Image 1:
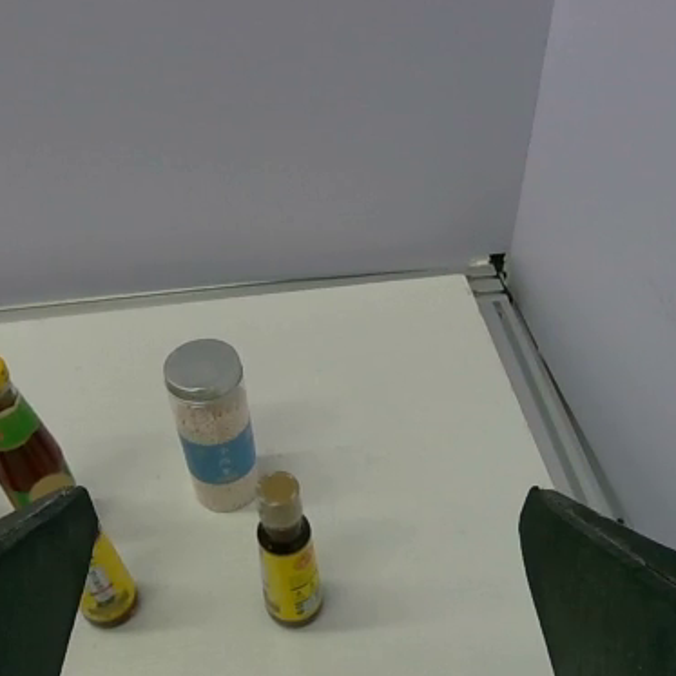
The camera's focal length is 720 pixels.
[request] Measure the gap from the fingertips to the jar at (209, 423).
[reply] 395 mm
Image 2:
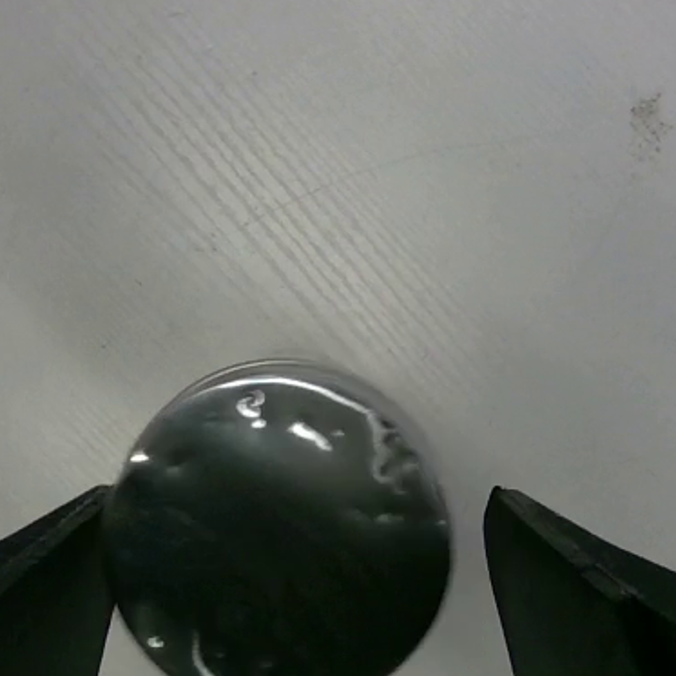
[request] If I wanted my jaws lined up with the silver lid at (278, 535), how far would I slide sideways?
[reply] left by 3 mm
